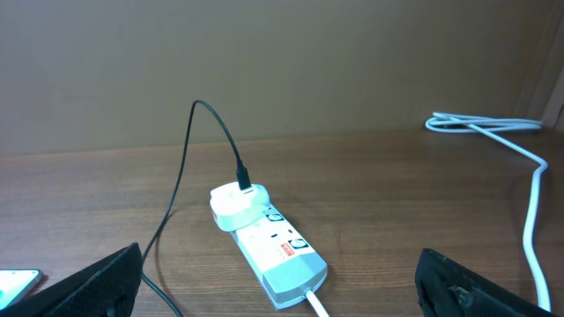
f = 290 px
**Question:** Determine the vertical component, in the gripper camera image, of the phone at (18, 280)'s offset from the gripper's pointing line. Measure in centimetres. Roughly is fine.
**Answer:** Offset is 19 cm down.

**Question:** Does the TCP fall short of the phone at (18, 280) after 40 cm along its heading?
**Answer:** No.

**Question:** Would you need to slide right to line up with the phone at (18, 280)?
**Answer:** No.

